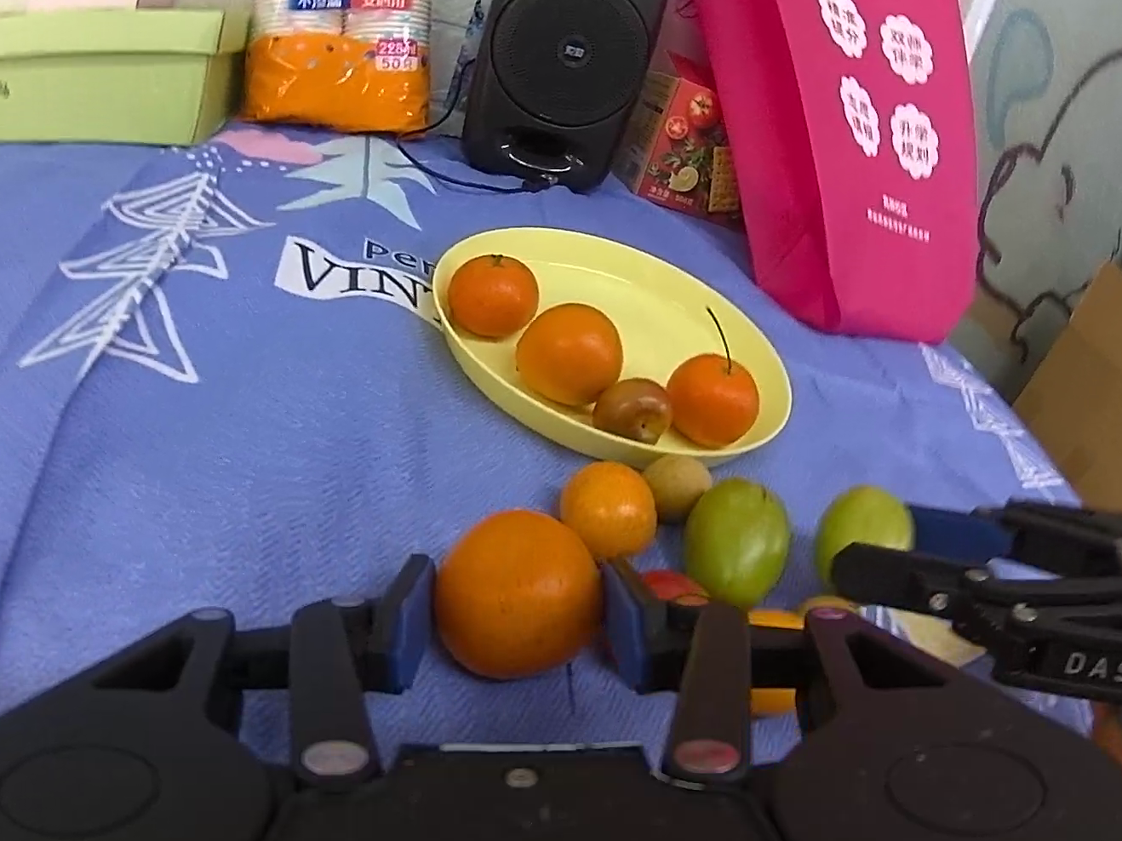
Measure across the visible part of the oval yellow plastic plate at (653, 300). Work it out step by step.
True size ≈ 18.7 cm
Opposite edges: (433, 281), (785, 422)
Apparent size = √((785 - 433)² + (422 - 281)²) = 379 px
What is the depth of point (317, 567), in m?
0.18
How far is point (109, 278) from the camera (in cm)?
23.9
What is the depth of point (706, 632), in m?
0.09
